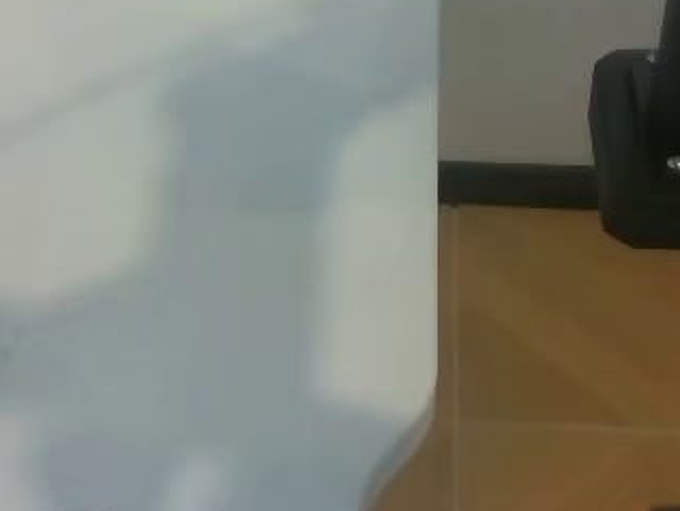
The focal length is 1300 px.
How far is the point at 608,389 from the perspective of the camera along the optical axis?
1379mm

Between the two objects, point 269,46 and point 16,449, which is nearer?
point 16,449

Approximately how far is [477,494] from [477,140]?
385mm

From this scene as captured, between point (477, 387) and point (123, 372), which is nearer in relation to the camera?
point (123, 372)

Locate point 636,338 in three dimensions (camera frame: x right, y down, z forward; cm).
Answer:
(32.5, 9.1, 143.5)

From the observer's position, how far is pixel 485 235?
154.2cm

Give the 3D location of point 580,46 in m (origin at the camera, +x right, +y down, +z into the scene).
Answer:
(0.245, -0.214, 1.326)

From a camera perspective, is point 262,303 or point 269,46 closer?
point 262,303

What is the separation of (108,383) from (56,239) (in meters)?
0.077

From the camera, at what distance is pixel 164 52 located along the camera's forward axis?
0.594m

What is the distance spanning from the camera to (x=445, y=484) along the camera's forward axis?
128.2 centimetres

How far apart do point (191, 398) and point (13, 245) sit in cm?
10.4

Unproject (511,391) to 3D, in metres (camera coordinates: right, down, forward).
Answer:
(0.180, 0.143, 1.370)

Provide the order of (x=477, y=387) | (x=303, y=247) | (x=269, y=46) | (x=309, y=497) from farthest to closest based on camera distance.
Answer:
(x=477, y=387)
(x=269, y=46)
(x=303, y=247)
(x=309, y=497)

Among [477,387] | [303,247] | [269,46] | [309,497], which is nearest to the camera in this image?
[309,497]

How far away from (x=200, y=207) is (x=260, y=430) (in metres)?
0.115

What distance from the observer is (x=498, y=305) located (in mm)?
1460

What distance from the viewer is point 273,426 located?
443 millimetres

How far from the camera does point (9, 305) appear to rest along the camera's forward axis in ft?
1.565

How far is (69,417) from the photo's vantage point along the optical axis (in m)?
0.442

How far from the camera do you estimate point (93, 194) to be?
0.523 metres

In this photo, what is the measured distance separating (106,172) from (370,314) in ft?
0.428

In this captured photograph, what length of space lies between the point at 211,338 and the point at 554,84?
3.135 feet
